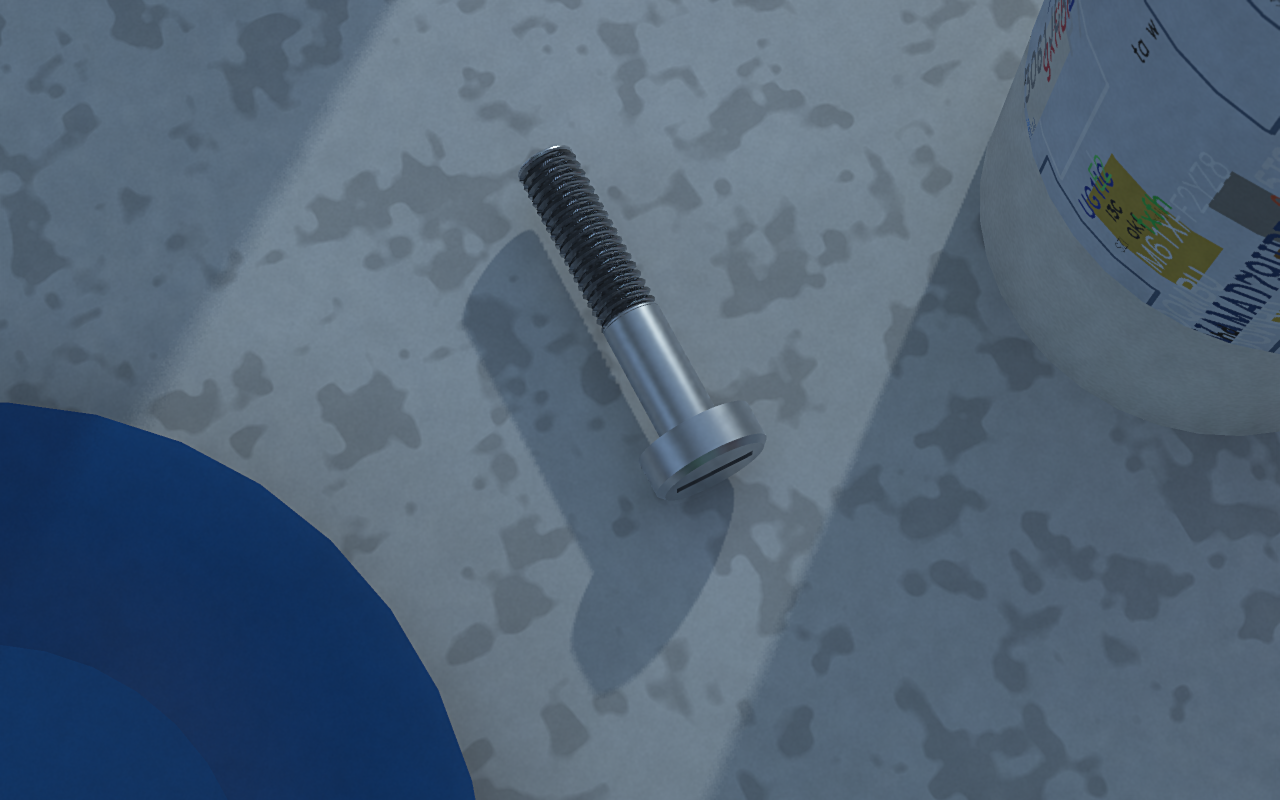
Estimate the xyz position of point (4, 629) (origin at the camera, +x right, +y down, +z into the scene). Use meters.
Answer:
(-0.096, 0.035, 0.290)

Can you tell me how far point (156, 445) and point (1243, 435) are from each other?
0.17 meters

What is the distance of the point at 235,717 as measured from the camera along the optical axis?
0.931 ft

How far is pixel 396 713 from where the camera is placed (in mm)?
277

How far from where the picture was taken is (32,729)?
0.942ft

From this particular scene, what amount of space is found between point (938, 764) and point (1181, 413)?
0.07 metres

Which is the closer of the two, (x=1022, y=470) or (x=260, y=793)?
(x=260, y=793)

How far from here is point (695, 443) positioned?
0.28 metres

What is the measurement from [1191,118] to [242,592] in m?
0.15

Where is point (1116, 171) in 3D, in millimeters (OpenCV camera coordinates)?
(61, -29, 248)

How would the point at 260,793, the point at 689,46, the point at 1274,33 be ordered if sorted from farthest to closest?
the point at 689,46, the point at 260,793, the point at 1274,33

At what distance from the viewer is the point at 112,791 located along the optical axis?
284 millimetres

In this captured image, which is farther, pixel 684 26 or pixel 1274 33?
pixel 684 26

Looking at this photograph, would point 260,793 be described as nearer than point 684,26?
Yes

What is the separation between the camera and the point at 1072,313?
0.29 m

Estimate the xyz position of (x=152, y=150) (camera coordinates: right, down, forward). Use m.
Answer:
(-0.081, -0.041, 0.319)

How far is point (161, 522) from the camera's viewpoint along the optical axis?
11.31 inches

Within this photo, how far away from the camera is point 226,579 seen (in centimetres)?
28.5

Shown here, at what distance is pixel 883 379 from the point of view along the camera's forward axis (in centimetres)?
30.7

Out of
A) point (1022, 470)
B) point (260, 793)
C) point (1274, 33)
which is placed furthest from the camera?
point (1022, 470)

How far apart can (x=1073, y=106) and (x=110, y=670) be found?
16.2 cm

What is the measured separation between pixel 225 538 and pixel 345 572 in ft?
0.06

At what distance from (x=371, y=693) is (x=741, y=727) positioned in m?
0.06
